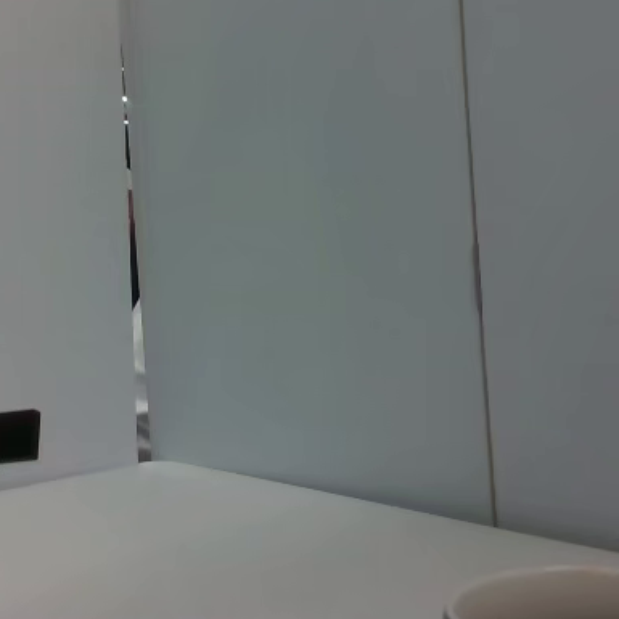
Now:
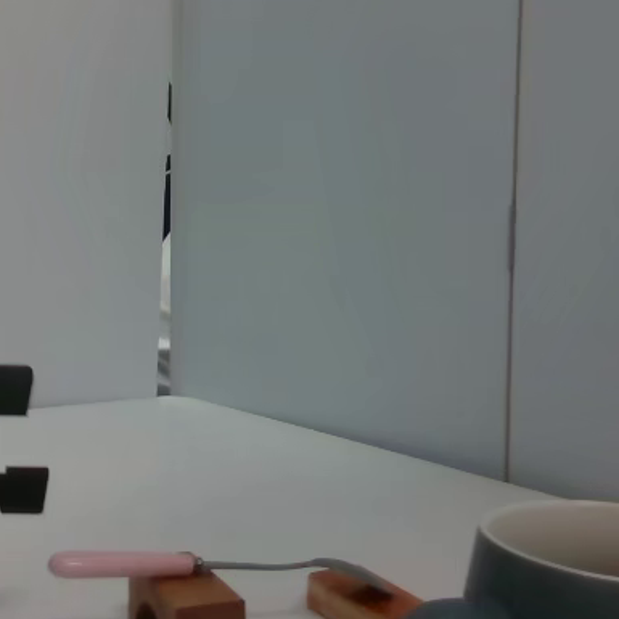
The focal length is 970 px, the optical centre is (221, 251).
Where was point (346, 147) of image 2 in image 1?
[306, 194]
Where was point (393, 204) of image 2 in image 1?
[357, 249]
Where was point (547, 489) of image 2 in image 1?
[536, 529]
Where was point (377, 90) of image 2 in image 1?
[331, 136]
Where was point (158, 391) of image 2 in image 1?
[139, 457]
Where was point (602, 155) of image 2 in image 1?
[557, 186]
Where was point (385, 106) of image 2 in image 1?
[340, 152]
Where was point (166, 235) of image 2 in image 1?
[135, 300]
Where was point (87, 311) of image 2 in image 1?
[60, 379]
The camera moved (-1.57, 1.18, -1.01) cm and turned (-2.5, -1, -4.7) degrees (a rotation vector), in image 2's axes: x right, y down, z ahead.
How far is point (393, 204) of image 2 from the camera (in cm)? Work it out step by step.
Same point in image 1: (357, 249)
Lens distortion: small
Without the rotation = (357, 249) rotated by (2.5, 1, 4.7) degrees = (376, 219)
Parallax in x = 376 - 393 = -17 px
Pixels from centre = 376 - 221 = 155 px
Depth = (focal length × move right - pixels from centre × move ahead) / parallax = (970 × (-1.57) - 155 × (-1.01)) / (-17) = (-1522.9 - (-156.55)) / (-17) = -1366.35 / (-17) = 80.4 cm
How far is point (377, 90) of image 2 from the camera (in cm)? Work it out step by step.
Same point in image 1: (331, 136)
Lens distortion: small
Without the rotation = (331, 136) rotated by (2.5, 1, 4.7) degrees = (360, 103)
Parallax in x = 360 - 377 = -17 px
Pixels from centre = 360 - 221 = 139 px
Depth = (focal length × move right - pixels from centre × move ahead) / parallax = (970 × (-1.57) - 139 × (-1.01)) / (-17) = (-1522.9 - (-140.39)) / (-17) = -1382.51 / (-17) = 81.3 cm
